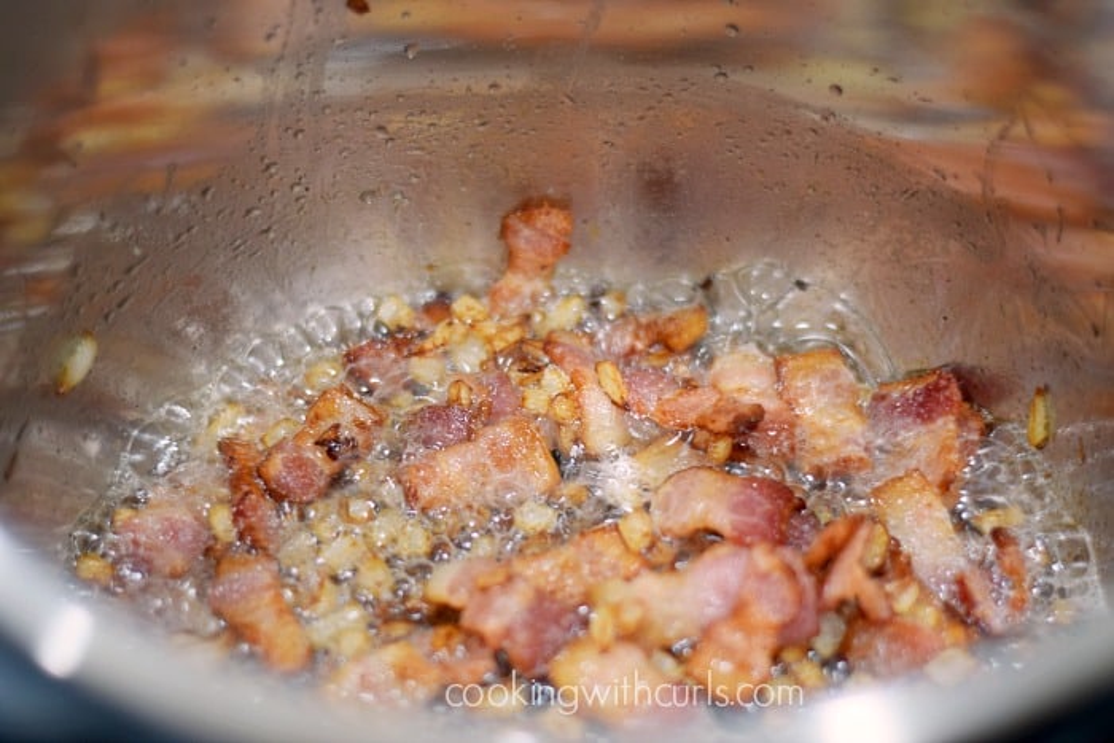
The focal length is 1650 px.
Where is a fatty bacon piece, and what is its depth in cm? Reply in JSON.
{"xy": [715, 595], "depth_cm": 27.4}
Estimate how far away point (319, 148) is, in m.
0.321
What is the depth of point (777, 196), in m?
0.331
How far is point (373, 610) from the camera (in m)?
0.287
